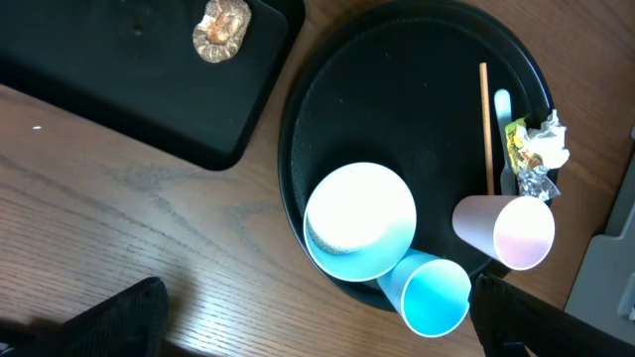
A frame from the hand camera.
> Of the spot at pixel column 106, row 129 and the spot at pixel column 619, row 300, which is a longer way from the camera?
The spot at pixel column 619, row 300.
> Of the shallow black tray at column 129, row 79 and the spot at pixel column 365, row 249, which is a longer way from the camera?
The spot at pixel column 365, row 249.
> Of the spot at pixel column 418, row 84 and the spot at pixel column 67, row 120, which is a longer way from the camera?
The spot at pixel column 418, row 84.
